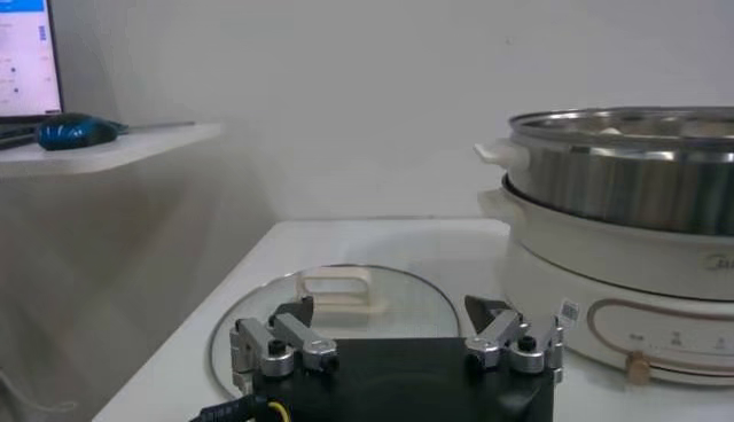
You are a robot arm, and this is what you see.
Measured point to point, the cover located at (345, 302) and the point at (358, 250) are 0.214 m apart.
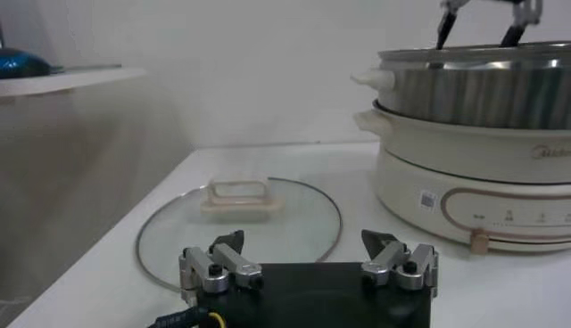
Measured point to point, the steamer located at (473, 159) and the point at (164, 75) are 0.668 m apart.
